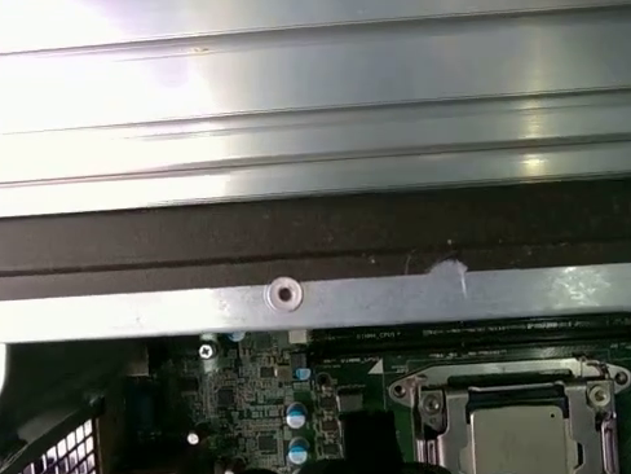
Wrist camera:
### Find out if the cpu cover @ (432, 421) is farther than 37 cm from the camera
No

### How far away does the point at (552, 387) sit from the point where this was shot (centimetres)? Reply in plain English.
Along the camera's viewing axis, the point at (552, 387) is 21.5 cm out.

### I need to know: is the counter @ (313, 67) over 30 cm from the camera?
No

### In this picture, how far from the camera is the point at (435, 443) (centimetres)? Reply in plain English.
The estimated depth of the point at (435, 443) from the camera is 21.5 cm.

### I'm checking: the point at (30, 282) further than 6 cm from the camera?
Yes

